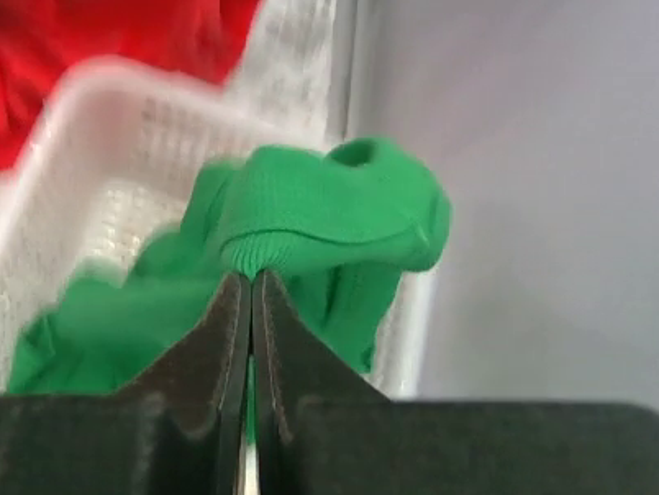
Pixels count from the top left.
Q: Tell me the distance between the camera and pixel (217, 92). Measure in millimetres. Leave out the unit.
A: 445
Q: In terms of distance from the camera, does pixel (131, 107) exceed pixel (594, 46)?
A: Yep
Q: At what distance from the camera does pixel (623, 349) appear, in millimetres? Leave out the unit.
A: 289
Q: Guess how far pixel (284, 23) is from the lens. Measure in millimetres. Leave out the unit.
A: 571
